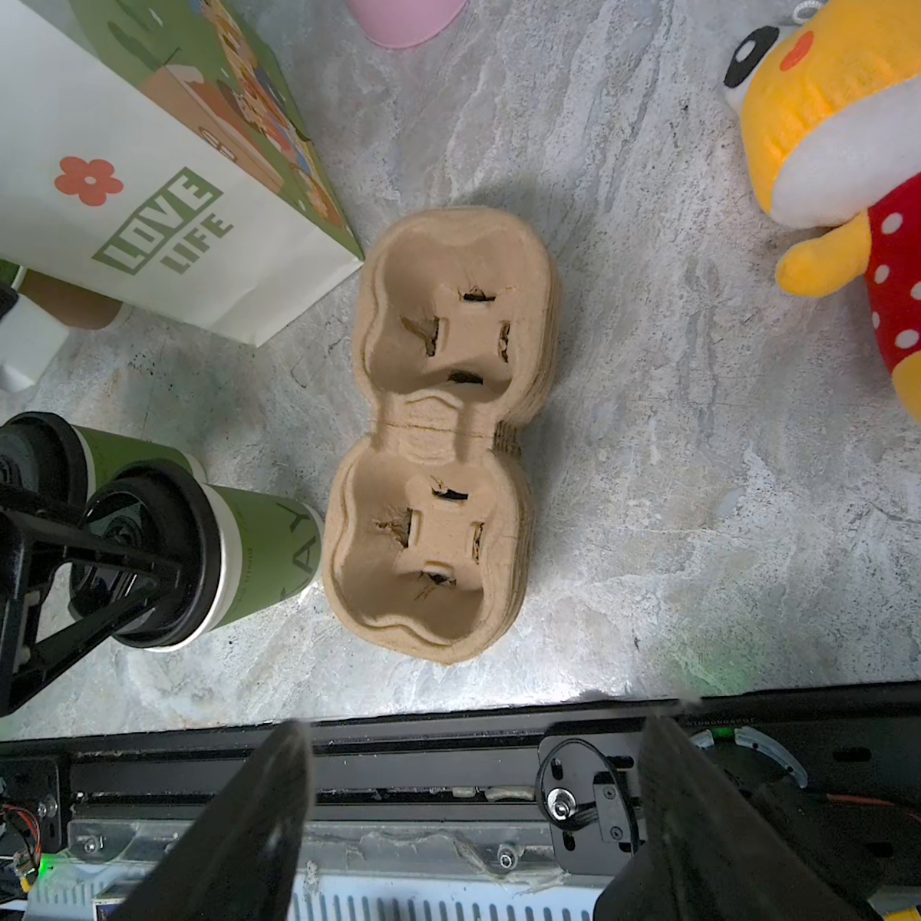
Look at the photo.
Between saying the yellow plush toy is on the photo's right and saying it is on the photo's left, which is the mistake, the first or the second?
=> the second
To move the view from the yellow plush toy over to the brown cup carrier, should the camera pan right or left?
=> left
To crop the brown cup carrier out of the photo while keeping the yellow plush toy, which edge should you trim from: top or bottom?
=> bottom
